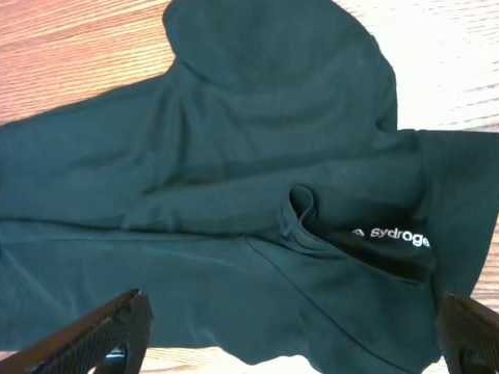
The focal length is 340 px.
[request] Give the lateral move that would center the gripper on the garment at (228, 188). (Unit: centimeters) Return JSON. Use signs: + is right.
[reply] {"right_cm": -6.5}
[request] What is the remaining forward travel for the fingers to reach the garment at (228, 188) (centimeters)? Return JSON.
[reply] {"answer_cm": 22.6}
